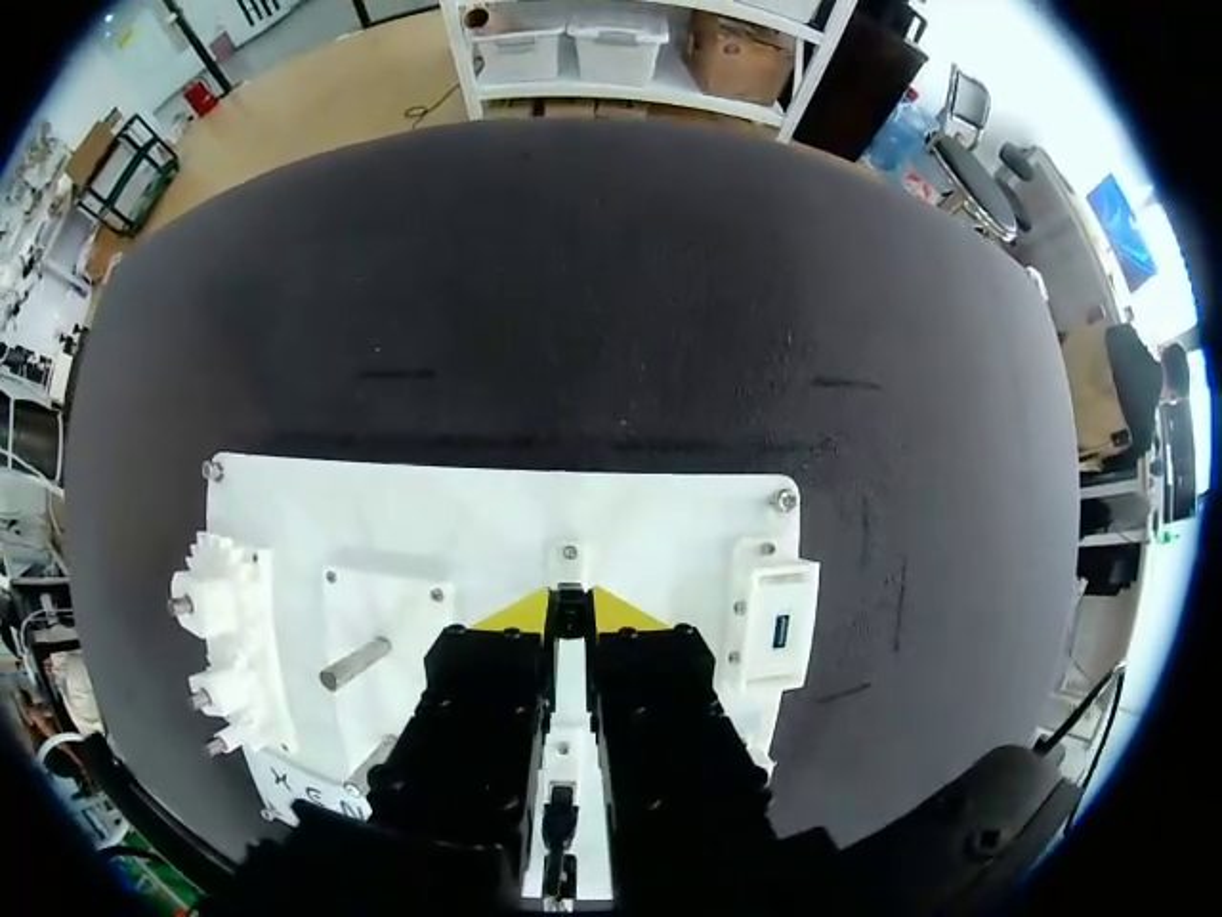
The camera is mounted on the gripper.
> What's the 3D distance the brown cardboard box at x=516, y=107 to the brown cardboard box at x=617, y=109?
13.0 inches
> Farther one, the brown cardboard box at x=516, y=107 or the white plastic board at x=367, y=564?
the brown cardboard box
